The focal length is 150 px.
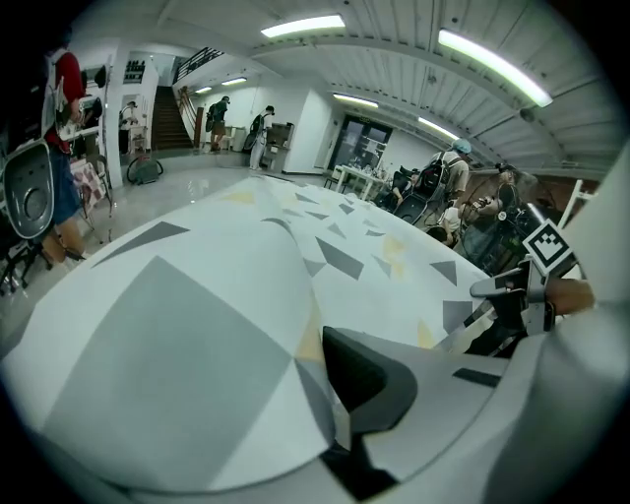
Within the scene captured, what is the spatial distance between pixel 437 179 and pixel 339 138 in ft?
15.746

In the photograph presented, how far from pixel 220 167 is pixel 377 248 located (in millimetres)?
4072

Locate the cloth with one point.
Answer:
(197, 326)

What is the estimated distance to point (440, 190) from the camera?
1.149m

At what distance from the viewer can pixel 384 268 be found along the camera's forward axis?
0.979 feet

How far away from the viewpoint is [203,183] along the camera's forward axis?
2.001 m

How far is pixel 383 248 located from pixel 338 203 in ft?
0.944

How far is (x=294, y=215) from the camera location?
353mm

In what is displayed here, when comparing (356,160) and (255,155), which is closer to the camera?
(356,160)

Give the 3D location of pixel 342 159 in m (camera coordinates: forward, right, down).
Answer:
(4.821, 0.884, -3.404)

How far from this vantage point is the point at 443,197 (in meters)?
1.198

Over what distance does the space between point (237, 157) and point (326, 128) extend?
286.2 cm

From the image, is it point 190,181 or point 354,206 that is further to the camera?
point 190,181

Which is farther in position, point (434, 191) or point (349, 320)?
point (434, 191)

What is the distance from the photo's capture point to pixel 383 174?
343.2 cm

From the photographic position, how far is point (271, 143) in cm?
339.6

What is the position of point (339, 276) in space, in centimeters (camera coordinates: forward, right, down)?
(23.3, 3.4, 3.6)

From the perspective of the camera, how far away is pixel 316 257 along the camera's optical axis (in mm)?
251
